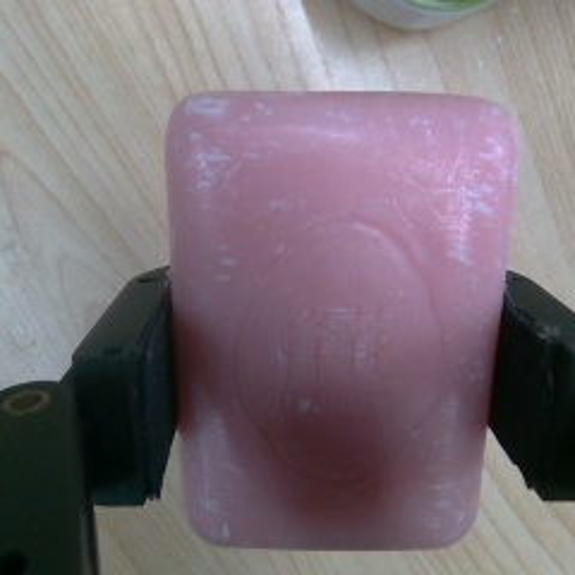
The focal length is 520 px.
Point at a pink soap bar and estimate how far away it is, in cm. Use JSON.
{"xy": [343, 190], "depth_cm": 6.2}
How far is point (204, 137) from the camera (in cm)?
6.2
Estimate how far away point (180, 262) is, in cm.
6.8
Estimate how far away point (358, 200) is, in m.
0.06
